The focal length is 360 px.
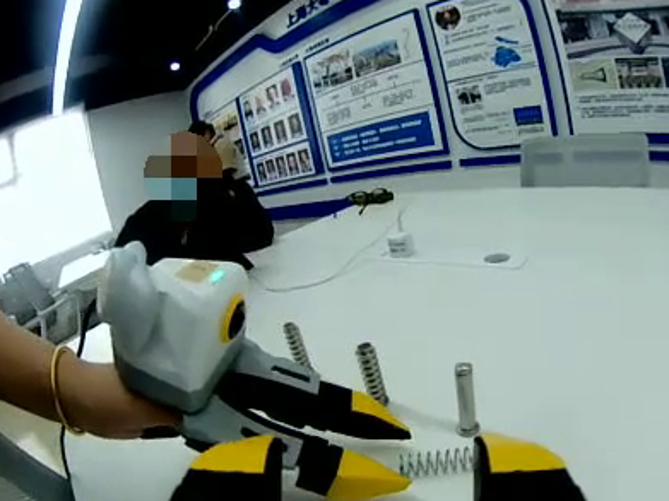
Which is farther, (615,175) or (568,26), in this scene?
(568,26)

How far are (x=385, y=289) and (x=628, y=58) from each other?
2.006m

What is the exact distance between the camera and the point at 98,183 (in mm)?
3912

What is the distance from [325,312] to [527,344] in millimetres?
268

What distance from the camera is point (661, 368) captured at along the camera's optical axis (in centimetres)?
18.7

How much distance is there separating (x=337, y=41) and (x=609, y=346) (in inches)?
116.95

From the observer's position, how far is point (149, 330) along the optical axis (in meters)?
0.150

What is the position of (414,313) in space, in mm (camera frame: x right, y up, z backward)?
(94, -74, -409)

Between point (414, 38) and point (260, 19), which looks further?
point (260, 19)

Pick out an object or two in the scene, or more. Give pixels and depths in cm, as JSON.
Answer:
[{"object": "bare upright metal pin", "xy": [466, 399], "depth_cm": 20.5}, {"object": "short loose spring", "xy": [433, 460], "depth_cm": 20.0}]

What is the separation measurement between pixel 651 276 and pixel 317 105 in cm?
305.7

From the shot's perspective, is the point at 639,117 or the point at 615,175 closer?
the point at 615,175

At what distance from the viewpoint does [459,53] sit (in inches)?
77.96

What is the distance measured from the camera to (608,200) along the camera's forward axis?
0.664 meters

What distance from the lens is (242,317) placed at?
18.7 cm

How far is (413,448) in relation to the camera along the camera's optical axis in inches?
8.54

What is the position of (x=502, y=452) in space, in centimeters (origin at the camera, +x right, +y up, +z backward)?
(4.2, -5.3, -7.5)

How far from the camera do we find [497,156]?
209.9 cm
